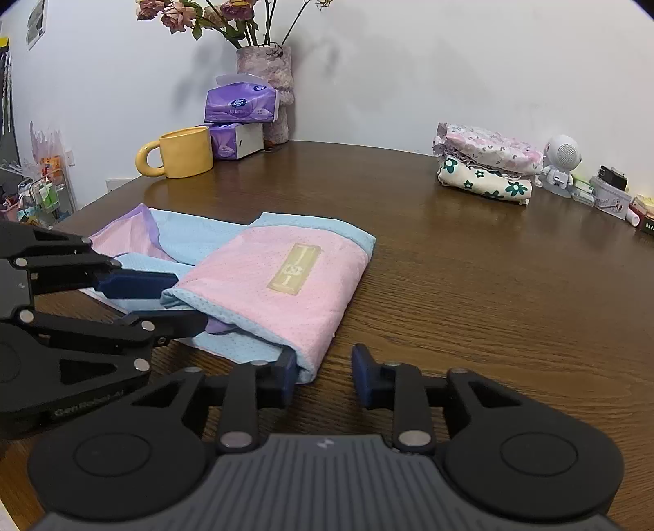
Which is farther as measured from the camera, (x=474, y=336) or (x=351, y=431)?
(x=474, y=336)

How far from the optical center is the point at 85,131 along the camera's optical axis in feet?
3.119

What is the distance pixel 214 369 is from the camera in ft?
0.545

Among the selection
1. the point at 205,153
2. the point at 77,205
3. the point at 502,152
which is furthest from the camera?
the point at 77,205

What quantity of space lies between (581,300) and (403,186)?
0.974 feet

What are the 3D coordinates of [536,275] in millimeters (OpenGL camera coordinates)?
(209, 1, -252)

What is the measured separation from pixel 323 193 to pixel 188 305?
0.267 metres

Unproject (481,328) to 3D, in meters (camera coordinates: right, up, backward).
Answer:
(0.110, -0.037, -0.196)

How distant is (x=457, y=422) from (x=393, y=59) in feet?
2.334

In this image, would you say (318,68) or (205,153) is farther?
(318,68)

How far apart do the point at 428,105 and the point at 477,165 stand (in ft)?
0.881

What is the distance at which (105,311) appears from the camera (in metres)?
0.200

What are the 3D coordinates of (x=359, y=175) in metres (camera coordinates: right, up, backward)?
(0.053, 0.162, -0.468)

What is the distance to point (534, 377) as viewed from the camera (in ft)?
0.519

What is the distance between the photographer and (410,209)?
0.362m

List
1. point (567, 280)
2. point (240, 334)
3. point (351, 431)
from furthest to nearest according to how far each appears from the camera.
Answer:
point (567, 280), point (240, 334), point (351, 431)

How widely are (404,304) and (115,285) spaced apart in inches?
7.57

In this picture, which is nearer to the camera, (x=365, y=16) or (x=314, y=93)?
(x=365, y=16)

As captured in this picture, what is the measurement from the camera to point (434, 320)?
204mm

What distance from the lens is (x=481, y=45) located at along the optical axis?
1.481 feet

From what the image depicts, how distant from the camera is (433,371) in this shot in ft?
0.553

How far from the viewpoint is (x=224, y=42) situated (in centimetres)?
61.8

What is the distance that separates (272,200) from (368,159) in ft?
0.870
